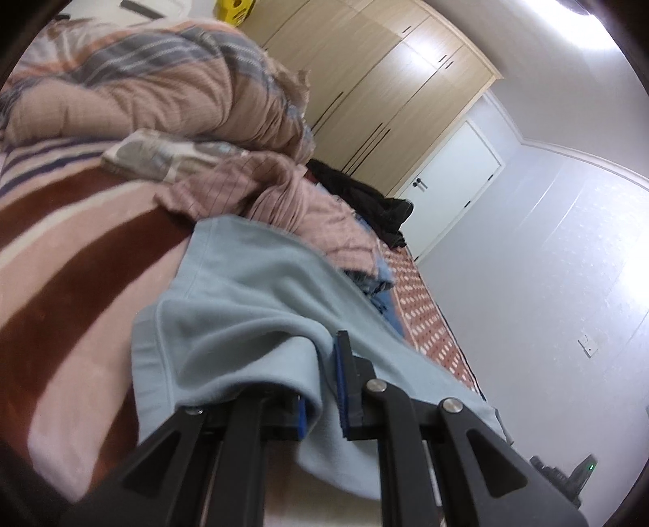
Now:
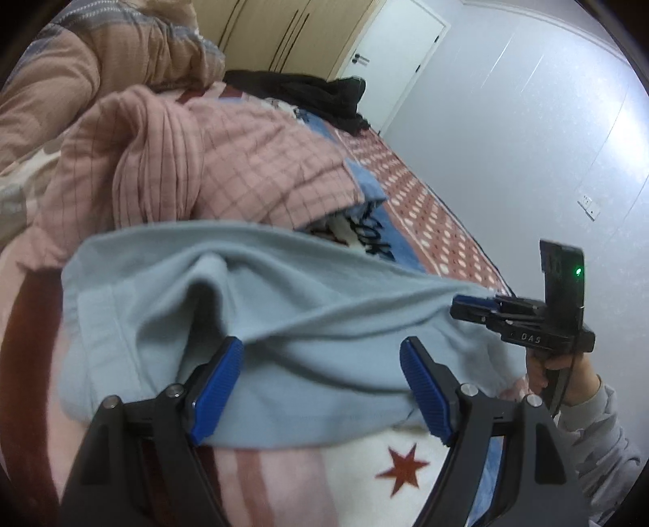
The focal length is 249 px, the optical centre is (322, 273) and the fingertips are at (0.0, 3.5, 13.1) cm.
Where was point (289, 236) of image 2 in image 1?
[332, 269]
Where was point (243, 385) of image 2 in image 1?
[284, 342]
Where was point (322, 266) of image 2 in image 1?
[343, 297]
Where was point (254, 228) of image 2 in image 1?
[322, 256]
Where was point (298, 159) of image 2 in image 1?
[349, 236]
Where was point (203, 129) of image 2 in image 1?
[309, 199]
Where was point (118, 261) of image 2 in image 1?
[242, 236]
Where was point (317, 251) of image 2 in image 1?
[344, 286]
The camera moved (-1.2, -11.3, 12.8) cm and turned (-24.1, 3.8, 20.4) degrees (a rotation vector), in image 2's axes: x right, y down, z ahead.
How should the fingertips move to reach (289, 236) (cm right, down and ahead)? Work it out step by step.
Match in image 1: (332, 269)
Lens distortion: small
With the camera's turn undone = (332, 269) rotated by (24.1, -3.8, -20.4) degrees = (293, 159)
Parallax in y = 159 − 236 = -77 px
Pixels from centre = 159 − 273 = -114 px
Depth = (focal length × move down − pixels from centre × move ahead) ÷ parallax = (249 × (-11.3) − (-114) × 12.8) ÷ (-77) = (-2813.7 − (-1459.2)) ÷ (-77) = -1354.5 ÷ (-77) = 17.6 cm
Right of the camera = (x − centre x) × depth ÷ focal length = (289 − 322) × 17.6 ÷ 249 = -2.3 cm
Down from the camera = (y − centre y) × depth ÷ focal length = (236 − 273) × 17.6 ÷ 249 = -2.6 cm
From the fingertips = (right, down, depth) − fingertips = (-2.3, -2.6, 17.6) − (0.0, 3.5, 13.1) = (-2.3, -6.1, 4.5) cm
If I closed now, would that point be between the fingertips? no
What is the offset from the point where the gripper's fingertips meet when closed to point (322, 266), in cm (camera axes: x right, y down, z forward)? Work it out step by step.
Match in image 1: (343, 297)
Lens distortion: small
With the camera's turn undone = (343, 297) rotated by (24.1, -3.8, -20.4) degrees = (315, 185)
Parallax in y = 185 − 266 = -81 px
Pixels from centre = 185 − 273 = -88 px
Depth = (focal length × move down − pixels from centre × move ahead) ÷ parallax = (249 × (-11.3) − (-88) × 12.8) ÷ (-81) = (-2813.7 − (-1126.4)) ÷ (-81) = -1687.3 ÷ (-81) = 20.8 cm
Right of the camera = (x − centre x) × depth ÷ focal length = (322 − 322) × 20.8 ÷ 249 = 0.0 cm
Down from the camera = (y − centre y) × depth ÷ focal length = (266 − 273) × 20.8 ÷ 249 = -0.6 cm
From the fingertips = (right, down, depth) − fingertips = (0.0, -0.6, 20.8) − (0.0, 3.5, 13.1) = (0.0, -4.1, 7.7) cm
If I closed now, would that point be between the fingertips? no
